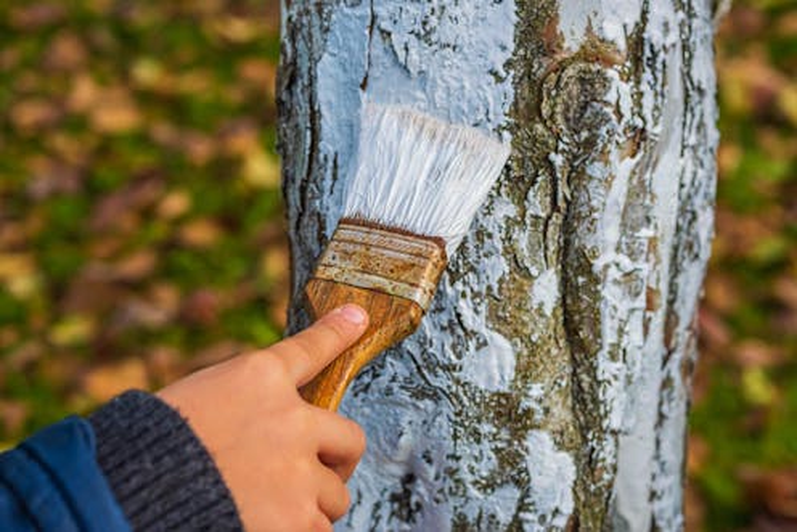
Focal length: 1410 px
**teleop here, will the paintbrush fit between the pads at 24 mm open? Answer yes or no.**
no

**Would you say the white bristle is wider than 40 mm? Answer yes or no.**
yes

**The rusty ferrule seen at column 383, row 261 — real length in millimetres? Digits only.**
51

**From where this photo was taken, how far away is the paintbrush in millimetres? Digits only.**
629

